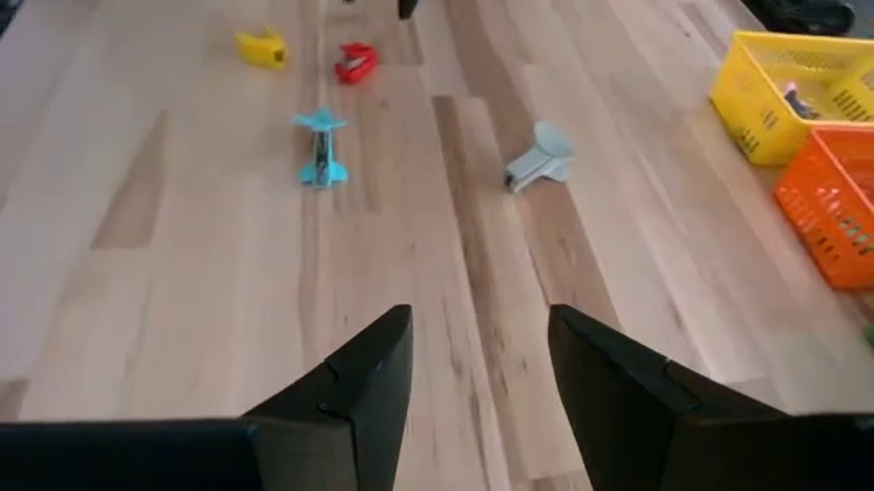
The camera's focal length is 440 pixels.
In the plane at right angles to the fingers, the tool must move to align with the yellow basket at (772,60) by 28.2 cm to the right and 7.3 cm up.
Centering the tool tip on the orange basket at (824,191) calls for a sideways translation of 24.9 cm to the right.
